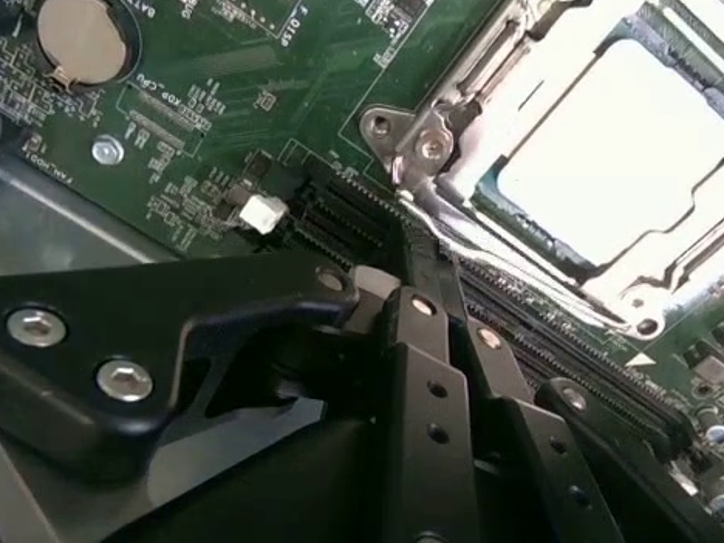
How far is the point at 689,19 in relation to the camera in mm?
130

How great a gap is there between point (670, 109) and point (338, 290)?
86 millimetres

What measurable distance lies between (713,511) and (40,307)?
222mm

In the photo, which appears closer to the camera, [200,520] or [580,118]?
[200,520]

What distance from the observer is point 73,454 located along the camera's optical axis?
0.218 feet

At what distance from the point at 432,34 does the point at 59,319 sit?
102 millimetres

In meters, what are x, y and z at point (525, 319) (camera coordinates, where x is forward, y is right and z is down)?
(0.172, 0.046, 0.014)

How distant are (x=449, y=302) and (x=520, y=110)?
46 mm

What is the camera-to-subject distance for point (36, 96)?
154 mm

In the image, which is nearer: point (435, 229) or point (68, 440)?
point (68, 440)

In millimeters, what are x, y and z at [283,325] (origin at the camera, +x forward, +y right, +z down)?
(102, -13, 9)

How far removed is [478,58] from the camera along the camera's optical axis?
0.135 metres

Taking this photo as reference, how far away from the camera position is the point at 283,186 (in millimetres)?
142

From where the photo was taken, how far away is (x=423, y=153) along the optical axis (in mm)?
146

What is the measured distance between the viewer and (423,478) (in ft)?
0.236

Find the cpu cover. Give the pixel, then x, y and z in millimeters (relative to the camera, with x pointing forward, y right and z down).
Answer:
[478,102], at (139, 26, -38)

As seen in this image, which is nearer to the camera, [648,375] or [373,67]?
[373,67]

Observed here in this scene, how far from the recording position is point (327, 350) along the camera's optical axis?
0.107 meters

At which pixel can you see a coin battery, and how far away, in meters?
(85, 36), 0.140 meters
